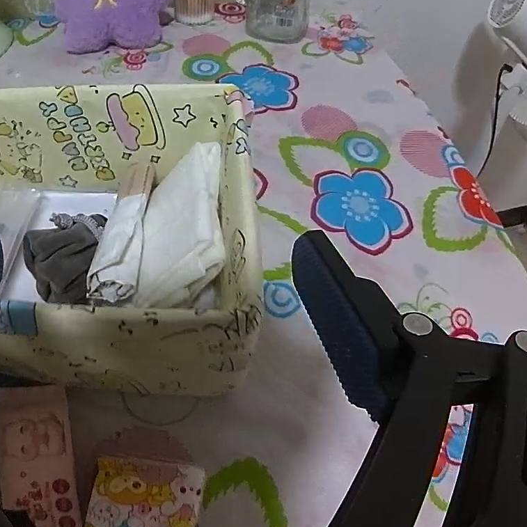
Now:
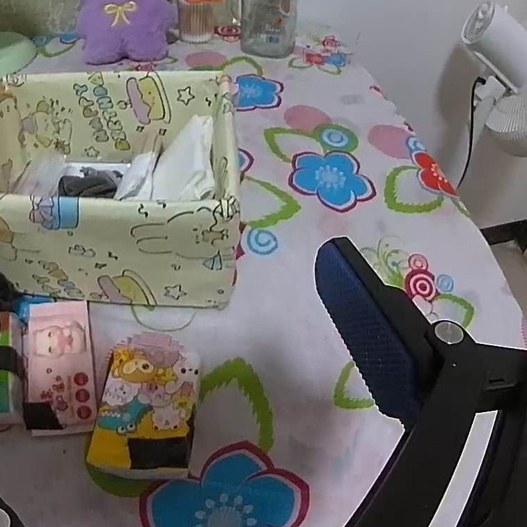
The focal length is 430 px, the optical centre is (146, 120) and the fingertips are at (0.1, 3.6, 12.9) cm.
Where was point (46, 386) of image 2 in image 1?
[21, 492]
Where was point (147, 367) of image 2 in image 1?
[138, 486]
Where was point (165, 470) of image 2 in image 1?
out of view
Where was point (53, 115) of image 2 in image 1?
[17, 139]
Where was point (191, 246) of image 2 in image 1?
[194, 354]
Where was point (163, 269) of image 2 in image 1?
[156, 369]
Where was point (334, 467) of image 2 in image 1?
out of view
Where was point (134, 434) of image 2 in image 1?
out of view
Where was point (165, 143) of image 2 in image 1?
[159, 174]
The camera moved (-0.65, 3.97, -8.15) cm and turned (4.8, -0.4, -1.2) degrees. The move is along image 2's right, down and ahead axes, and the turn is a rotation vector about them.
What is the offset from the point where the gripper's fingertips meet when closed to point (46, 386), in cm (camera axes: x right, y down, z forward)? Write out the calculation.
Same point in image 1: (21, 492)
Lens distortion: too large to triangulate
Depth by eye ≈ 21.4 cm
Right of the camera ≈ -5.9 cm
Down from the camera ≈ 15.7 cm
Offset = (right, down, depth) − fingertips = (-5.9, 15.7, 21.4) − (0.1, 3.6, 12.9) = (-6.0, 12.1, 8.5) cm
If I closed now, would that point be between the fingertips? no
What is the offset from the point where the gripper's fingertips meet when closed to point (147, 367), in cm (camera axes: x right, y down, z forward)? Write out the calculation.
Same point in image 1: (138, 486)
Lens distortion: too large to triangulate
Depth by eye ≈ 20.9 cm
Right of the camera ≈ 0.0 cm
Down from the camera ≈ 13.6 cm
Offset = (right, down, depth) − fingertips = (0.0, 13.6, 20.9) − (0.1, 3.6, 12.9) = (-0.1, 10.0, 8.0) cm
If I closed now, would that point be between the fingertips? no
